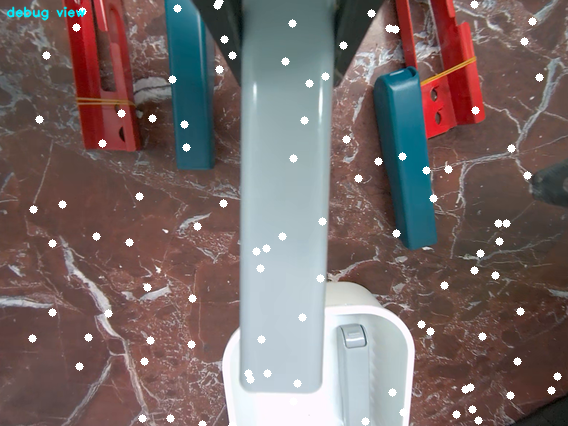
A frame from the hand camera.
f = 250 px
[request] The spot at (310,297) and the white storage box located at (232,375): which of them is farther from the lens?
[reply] the white storage box located at (232,375)
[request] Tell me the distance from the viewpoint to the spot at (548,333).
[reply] about 287 mm
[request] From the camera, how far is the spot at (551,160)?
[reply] about 236 mm
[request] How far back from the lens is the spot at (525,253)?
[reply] about 260 mm
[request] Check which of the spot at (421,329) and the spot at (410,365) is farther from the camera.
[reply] the spot at (421,329)
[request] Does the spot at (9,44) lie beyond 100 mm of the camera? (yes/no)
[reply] yes
